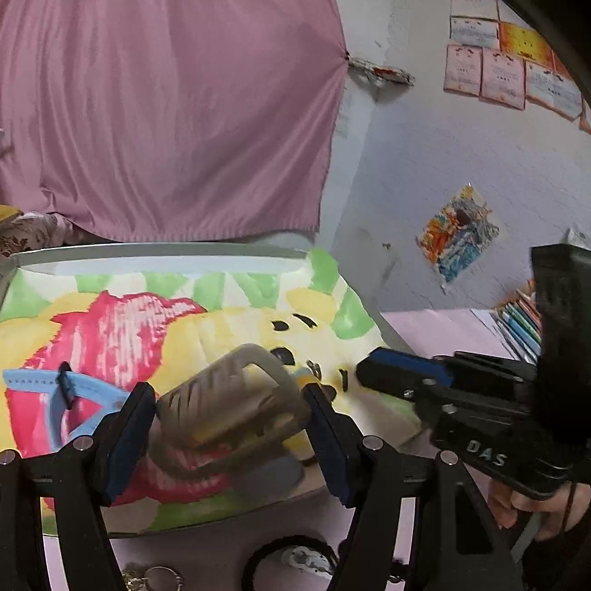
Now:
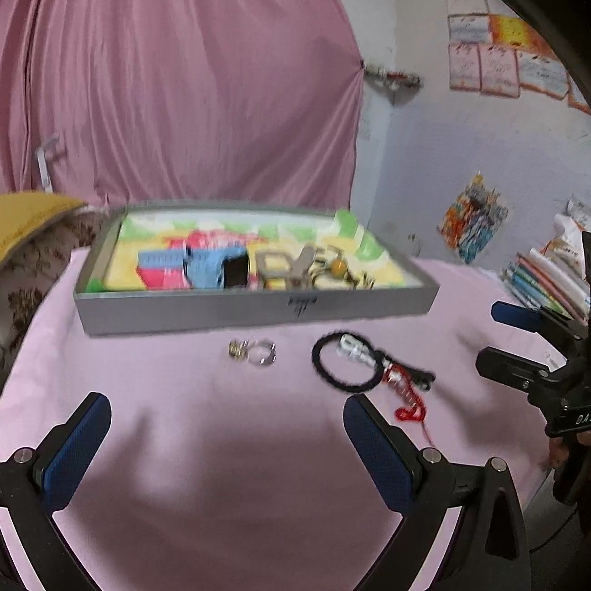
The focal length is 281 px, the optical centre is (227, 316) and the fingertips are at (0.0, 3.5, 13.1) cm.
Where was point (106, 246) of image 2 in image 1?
out of view
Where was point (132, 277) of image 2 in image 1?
[0, 410]
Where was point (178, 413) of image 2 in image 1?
out of view
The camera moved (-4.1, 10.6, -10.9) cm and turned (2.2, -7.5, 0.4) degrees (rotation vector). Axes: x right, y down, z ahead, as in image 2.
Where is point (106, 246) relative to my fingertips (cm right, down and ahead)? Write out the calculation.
Match in image 1: out of view, so can't triangulate
Estimated depth ≈ 28.0 cm
Right of the camera ≈ -13.2 cm
Down from the camera ≈ -7.6 cm
From the fingertips = (right, down, depth) - fingertips = (-13.2, -7.6, 28.0) - (0.0, 3.5, 13.1) = (-13.2, -11.1, 14.9) cm
Would the fingertips close on that exact spot? no
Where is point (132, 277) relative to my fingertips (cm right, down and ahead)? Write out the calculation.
Match in image 1: (0, 410)
Lens distortion: too large to triangulate
Estimated depth ≈ 25.8 cm
Right of the camera ≈ -9.2 cm
Down from the camera ≈ -3.7 cm
From the fingertips = (right, down, depth) - fingertips = (-9.2, -3.7, 25.8) - (0.0, 3.5, 13.1) = (-9.2, -7.2, 12.7) cm
Would the fingertips close on that exact spot? no
